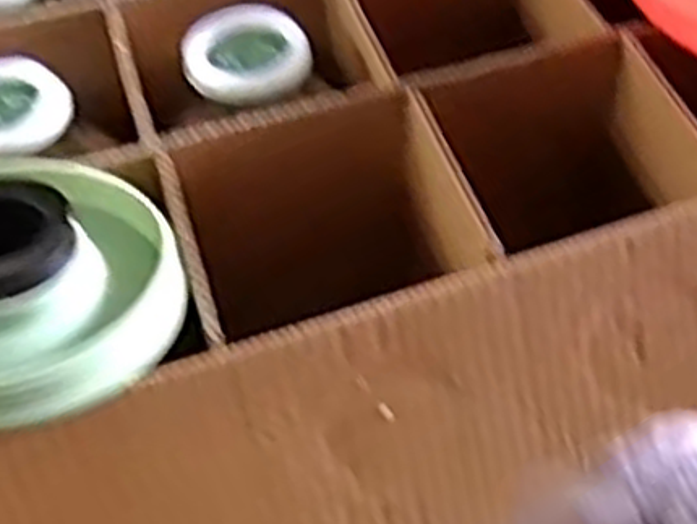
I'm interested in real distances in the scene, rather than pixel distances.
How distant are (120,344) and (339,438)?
91 mm

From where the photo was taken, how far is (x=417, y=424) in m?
0.445

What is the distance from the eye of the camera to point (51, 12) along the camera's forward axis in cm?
56.6

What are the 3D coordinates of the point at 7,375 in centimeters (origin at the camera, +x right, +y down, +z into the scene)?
(-11.5, 3.9, 39.8)

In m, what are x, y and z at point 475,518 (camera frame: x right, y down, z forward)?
(0.055, 0.109, 0.465)

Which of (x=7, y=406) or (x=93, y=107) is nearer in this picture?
(x=7, y=406)

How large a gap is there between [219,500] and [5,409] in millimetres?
86

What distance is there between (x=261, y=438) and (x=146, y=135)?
0.165 m

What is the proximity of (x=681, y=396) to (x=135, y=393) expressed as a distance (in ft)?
0.768

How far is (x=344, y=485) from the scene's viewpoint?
44.5 centimetres

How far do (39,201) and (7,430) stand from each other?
8.4 centimetres

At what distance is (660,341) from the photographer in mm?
463

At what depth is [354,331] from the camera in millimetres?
422

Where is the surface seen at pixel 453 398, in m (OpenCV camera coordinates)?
(0.043, 0.055, 0.445)

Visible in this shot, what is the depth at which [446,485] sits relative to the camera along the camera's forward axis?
1.504ft

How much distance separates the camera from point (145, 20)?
567 mm

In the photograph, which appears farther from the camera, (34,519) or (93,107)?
(93,107)

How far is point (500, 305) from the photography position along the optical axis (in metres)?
0.434

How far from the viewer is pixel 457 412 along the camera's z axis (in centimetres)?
44.8

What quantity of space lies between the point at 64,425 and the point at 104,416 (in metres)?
0.014
